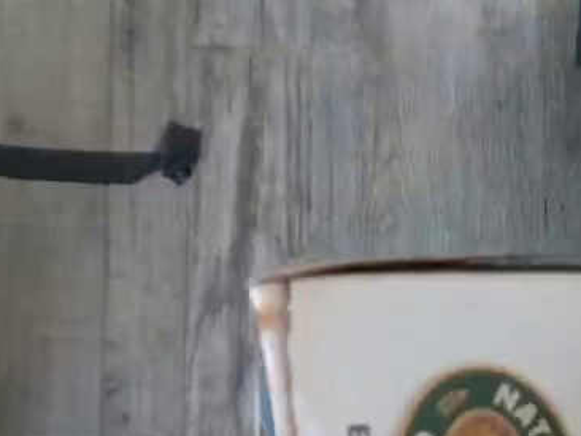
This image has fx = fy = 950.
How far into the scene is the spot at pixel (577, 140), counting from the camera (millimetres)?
560 mm
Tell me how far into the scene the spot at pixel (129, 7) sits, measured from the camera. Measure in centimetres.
56.0 cm
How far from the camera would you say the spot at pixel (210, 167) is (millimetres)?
553 mm
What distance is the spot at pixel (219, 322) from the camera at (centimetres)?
54.5 cm
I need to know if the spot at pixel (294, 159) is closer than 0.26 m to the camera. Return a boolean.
false
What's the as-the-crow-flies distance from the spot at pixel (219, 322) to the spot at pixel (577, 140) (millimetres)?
232 mm
